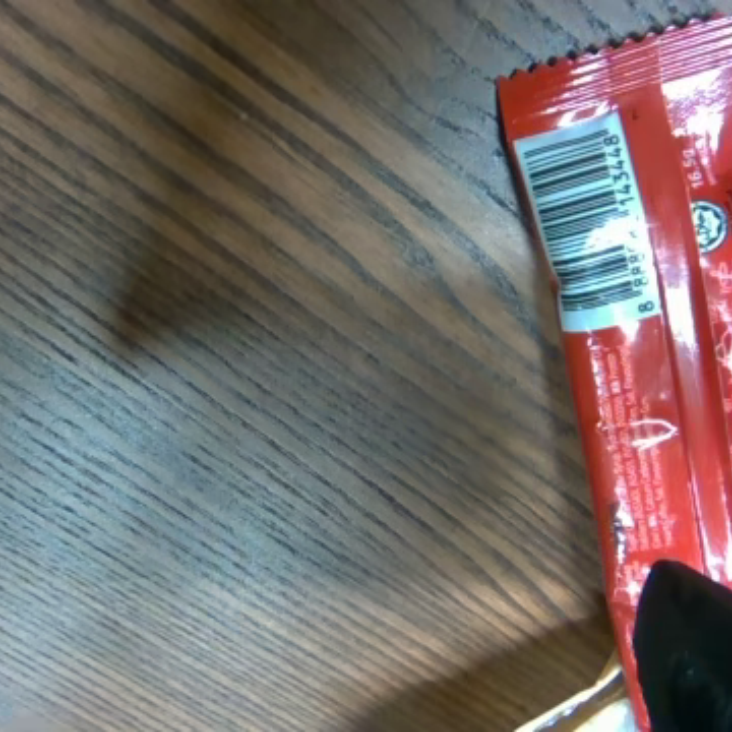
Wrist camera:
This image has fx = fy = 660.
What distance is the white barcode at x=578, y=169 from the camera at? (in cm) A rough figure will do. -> Somewhere near 10 cm.
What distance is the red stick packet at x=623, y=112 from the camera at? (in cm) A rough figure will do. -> Somewhere near 10 cm.
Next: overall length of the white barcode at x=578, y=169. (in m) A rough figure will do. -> Estimated 0.03 m.
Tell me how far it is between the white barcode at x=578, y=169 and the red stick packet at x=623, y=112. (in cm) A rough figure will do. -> approx 1 cm
